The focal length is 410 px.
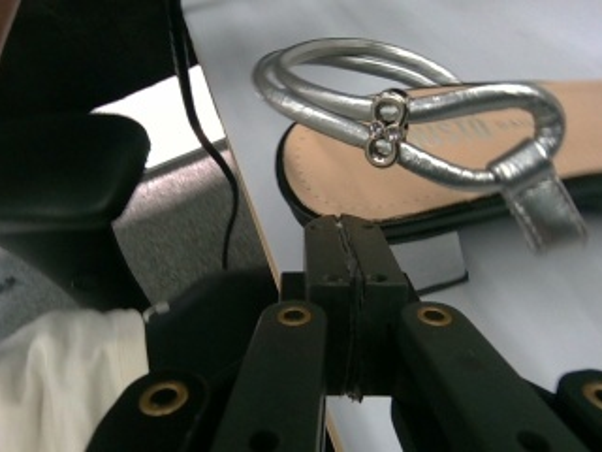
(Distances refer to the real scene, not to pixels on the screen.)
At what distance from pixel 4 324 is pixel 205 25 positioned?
113.6 centimetres

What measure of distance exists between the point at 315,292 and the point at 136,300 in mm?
352

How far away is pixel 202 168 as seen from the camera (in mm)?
1223

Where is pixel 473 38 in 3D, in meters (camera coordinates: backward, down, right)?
(-0.217, -0.100, 0.092)

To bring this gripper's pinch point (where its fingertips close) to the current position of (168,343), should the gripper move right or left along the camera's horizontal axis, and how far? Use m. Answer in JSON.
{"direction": "left", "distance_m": 0.091}

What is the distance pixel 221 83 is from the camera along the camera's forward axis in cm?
24.3

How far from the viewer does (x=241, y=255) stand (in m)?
1.021

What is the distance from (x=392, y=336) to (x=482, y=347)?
0.060 ft

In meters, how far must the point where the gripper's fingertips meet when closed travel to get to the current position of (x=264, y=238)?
0.068

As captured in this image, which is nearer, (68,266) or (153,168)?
(68,266)

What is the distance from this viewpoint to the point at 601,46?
19.5 cm

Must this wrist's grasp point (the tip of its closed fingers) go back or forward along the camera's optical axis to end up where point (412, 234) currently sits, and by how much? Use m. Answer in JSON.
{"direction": "forward", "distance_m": 0.019}

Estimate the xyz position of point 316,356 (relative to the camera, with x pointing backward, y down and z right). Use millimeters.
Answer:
(-61, 20, 2)

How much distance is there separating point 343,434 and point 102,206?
0.202 meters

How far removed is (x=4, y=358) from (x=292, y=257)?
22.0 centimetres

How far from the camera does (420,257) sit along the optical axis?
138mm

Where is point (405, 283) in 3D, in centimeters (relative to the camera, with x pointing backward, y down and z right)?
(-7.8, 1.1, 2.0)

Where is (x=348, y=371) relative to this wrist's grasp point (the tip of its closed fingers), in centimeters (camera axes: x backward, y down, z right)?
(3.3, 2.2, 0.0)

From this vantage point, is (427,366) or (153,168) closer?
(427,366)

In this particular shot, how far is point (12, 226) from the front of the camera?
0.262 metres

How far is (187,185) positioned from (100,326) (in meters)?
0.958

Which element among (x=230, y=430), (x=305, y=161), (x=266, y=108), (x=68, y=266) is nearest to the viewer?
(x=230, y=430)

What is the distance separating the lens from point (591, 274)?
0.137 metres

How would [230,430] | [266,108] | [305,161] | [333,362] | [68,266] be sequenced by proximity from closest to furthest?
[230,430], [333,362], [305,161], [266,108], [68,266]

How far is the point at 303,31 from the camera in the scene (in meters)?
0.255

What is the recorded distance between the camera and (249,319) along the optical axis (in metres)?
0.252

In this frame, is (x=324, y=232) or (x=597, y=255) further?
(x=597, y=255)
